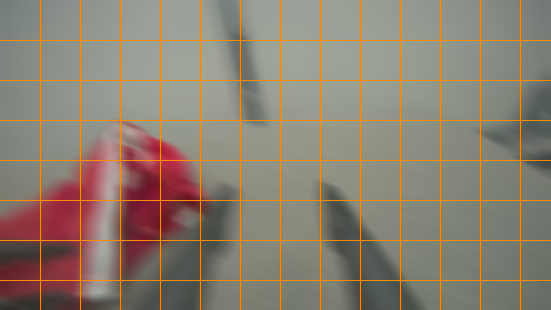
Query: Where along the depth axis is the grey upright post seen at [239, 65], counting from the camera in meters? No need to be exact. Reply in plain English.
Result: The grey upright post seen at [239, 65] is at a depth of 0.62 m.
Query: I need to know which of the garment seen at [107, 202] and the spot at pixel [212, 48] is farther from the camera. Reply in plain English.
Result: Of the garment seen at [107, 202] and the spot at pixel [212, 48], the one sitting further away is the spot at pixel [212, 48].
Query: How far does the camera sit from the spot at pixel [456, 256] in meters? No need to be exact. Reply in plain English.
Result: The distance from the camera to the spot at pixel [456, 256] is 0.16 m.
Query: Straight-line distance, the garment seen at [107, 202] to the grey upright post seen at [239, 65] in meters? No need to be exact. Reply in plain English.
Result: As the crow flies, the garment seen at [107, 202] to the grey upright post seen at [239, 65] is 0.56 m.
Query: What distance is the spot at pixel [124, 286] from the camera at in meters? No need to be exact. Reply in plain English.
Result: The z-distance from the camera to the spot at pixel [124, 286] is 0.18 m.
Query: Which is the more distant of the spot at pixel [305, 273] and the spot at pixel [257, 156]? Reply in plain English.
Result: Of the spot at pixel [305, 273] and the spot at pixel [257, 156], the one sitting further away is the spot at pixel [257, 156].
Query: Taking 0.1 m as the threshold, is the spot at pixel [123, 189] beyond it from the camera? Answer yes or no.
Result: Yes.
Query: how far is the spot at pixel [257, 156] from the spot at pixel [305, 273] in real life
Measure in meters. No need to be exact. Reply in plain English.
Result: The straight-line distance between the spot at pixel [305, 273] and the spot at pixel [257, 156] is 0.18 m.
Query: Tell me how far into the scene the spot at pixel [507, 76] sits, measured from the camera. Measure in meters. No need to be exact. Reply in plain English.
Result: The spot at pixel [507, 76] appears at a camera distance of 0.65 m.
